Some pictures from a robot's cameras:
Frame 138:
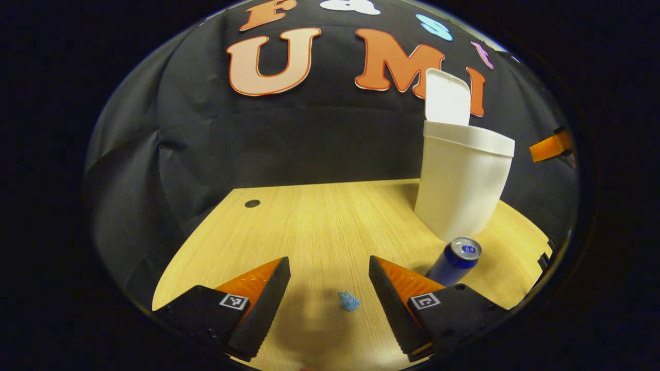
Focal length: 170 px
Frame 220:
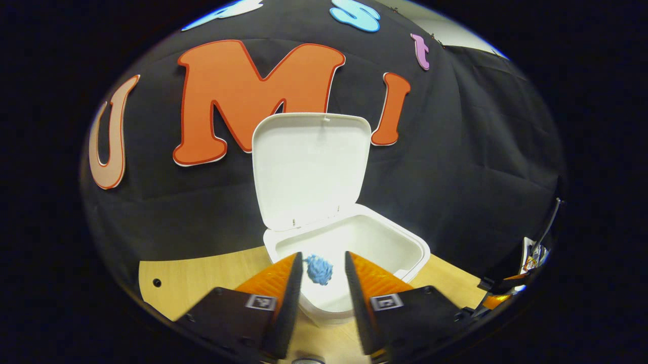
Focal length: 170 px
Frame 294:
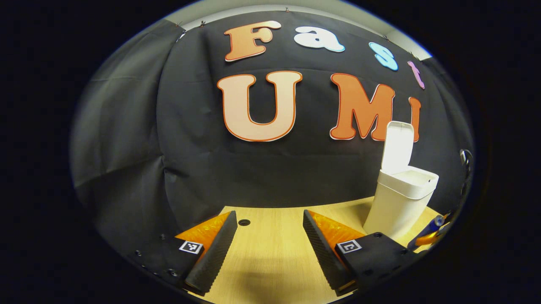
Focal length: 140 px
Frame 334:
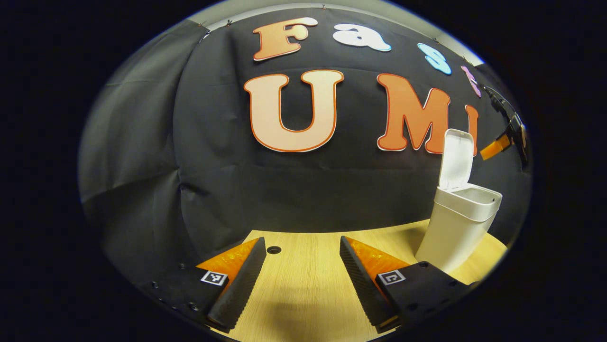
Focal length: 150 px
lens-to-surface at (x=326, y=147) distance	46.0 centimetres
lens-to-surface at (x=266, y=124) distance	43.9 centimetres
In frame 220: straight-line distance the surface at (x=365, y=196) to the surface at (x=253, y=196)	38.9 centimetres
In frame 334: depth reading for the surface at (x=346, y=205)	52.9 centimetres
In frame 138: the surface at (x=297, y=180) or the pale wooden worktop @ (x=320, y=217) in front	The pale wooden worktop @ (x=320, y=217)
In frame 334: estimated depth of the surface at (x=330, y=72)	37.2 centimetres
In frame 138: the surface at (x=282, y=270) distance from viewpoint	12.4 centimetres
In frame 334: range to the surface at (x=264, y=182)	51.6 centimetres
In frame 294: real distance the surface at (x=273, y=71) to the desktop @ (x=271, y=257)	74.1 centimetres
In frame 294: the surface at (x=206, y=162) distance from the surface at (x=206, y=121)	19.6 centimetres
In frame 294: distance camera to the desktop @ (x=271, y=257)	31.6 centimetres
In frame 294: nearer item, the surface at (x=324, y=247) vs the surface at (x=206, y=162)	The surface at (x=324, y=247)
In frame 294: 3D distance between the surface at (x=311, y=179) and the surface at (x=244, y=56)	66.0 centimetres
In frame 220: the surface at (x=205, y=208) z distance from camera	31.2 centimetres
